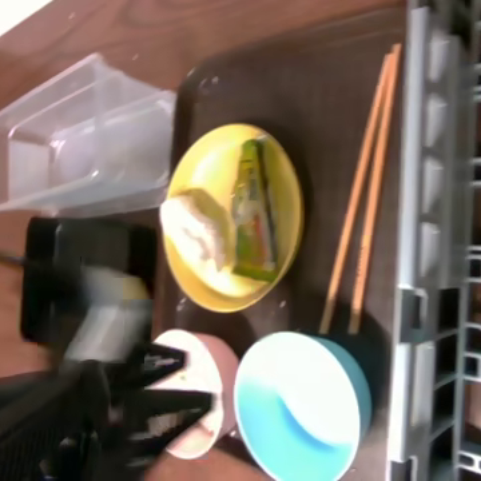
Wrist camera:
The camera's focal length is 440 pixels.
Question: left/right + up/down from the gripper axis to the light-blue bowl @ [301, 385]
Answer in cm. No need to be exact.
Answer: It's 1 cm right and 21 cm down in the gripper's frame.

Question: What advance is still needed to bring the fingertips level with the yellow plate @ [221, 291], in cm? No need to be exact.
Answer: Around 31 cm forward.

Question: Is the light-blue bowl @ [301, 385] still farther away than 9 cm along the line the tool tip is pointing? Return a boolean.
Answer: true

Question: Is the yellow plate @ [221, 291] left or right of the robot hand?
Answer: Left.

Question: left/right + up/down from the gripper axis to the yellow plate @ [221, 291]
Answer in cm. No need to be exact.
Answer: In the end effector's frame, pointing the fingers straight at the yellow plate @ [221, 291] calls for a shift of 7 cm left and 17 cm down.

